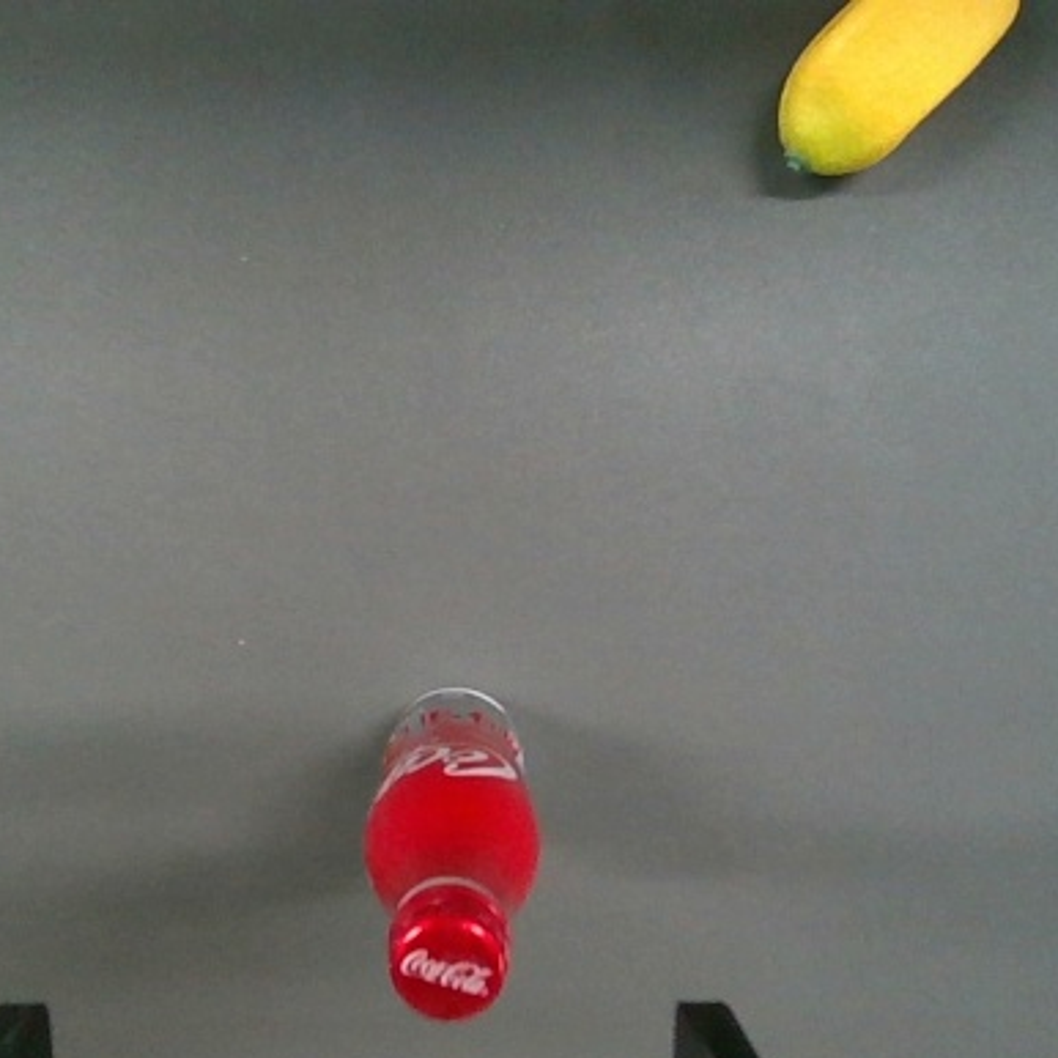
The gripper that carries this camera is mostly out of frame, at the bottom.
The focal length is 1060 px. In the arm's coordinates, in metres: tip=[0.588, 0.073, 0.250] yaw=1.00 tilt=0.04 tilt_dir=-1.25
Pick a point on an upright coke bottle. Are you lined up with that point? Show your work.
Upright coke bottle: pixel (456, 875)
Spot straight below the gripper: (402, 742)
Gap right in the picture ≈ 0.015 m
Gap up in the picture ≈ -0.013 m
Picture right, in the arm's axes = (cos(yaw), sin(yaw)) = (cos(1.00), sin(1.00)) = (0.540, 0.841)
Picture up, in the arm's axes = (-sin(yaw), cos(yaw)) = (-0.841, 0.540)
Move = gap right × picture right + gap up × picture up = 0.015 × (0.540, 0.841) + (-0.013) × (-0.841, 0.540) = (0.019, 0.006) m
New position = tip + move = (0.588, 0.073) + (0.019, 0.006) = (0.607, 0.079) m
Length of the move = √(0.019² + 0.006²) = 0.01992 m
Lined up (within 0.02 m)? 0.01992 < 0.02, so yes
